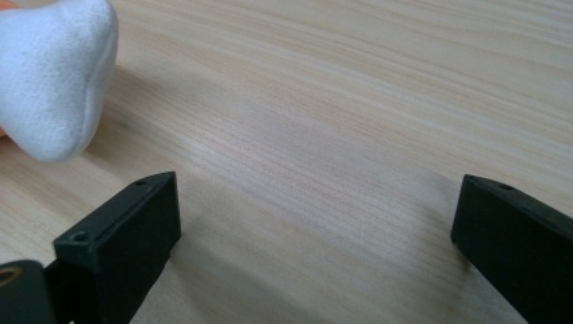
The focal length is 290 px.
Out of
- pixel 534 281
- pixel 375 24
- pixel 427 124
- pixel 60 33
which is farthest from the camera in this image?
pixel 375 24

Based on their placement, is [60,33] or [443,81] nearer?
[60,33]

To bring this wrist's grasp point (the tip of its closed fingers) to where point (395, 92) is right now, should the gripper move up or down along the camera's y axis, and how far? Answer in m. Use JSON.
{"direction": "up", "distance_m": 0.036}

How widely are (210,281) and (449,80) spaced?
12.6cm

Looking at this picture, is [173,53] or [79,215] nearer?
[79,215]

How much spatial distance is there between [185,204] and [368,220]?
63 mm

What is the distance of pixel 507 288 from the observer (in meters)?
0.07

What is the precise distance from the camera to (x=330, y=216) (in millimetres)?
101

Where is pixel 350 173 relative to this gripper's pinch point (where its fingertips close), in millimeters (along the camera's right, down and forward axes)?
(15, -2, -4)

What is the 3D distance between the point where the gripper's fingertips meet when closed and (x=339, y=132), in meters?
0.02

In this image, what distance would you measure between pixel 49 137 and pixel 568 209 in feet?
0.54

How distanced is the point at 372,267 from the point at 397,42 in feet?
0.35

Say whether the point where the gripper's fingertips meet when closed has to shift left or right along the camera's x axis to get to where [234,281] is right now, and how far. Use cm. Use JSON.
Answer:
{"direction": "left", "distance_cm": 2.5}

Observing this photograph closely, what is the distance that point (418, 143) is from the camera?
4.48 inches

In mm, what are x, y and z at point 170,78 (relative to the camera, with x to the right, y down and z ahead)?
(-51, -37, 130)

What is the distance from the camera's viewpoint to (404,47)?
0.14m

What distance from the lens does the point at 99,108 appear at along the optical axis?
0.09m

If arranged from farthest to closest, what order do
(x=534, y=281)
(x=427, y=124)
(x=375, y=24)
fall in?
(x=375, y=24) > (x=427, y=124) > (x=534, y=281)

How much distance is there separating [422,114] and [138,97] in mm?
120

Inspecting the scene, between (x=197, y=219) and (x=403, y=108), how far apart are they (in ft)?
0.30

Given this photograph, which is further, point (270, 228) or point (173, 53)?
point (173, 53)

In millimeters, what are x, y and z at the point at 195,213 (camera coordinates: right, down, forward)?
(-31, 18, 101)

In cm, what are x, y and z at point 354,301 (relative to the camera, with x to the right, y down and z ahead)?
(2.1, 4.2, 8.8)

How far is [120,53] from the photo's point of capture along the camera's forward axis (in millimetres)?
138

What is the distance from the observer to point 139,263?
0.07m

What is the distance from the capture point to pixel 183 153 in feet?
0.37

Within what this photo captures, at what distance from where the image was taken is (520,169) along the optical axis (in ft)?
0.35
